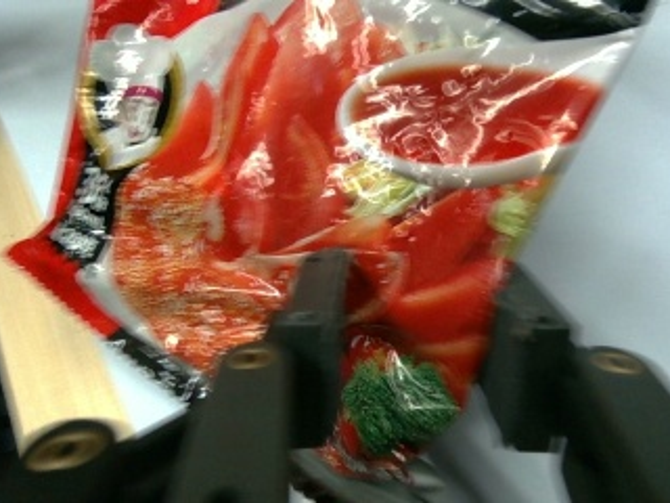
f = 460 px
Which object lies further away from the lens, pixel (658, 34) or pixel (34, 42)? Between pixel (658, 34) and pixel (34, 42), the object deeper in the scene is pixel (34, 42).
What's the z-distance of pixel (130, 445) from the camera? Pixel (130, 445) sits 2.5 inches from the camera.
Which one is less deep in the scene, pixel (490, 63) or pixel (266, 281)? Of pixel (490, 63) and pixel (266, 281), the one in front from the camera's view is pixel (490, 63).
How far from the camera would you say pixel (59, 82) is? Along the camera's viewing axis, pixel (59, 82) is 9.9 inches out.
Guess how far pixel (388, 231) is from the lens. Pixel (388, 231) sits 4.1 inches from the camera.
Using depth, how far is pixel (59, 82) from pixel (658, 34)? The straight-line distance between pixel (59, 82) and pixel (658, 34) is 11.3 inches.
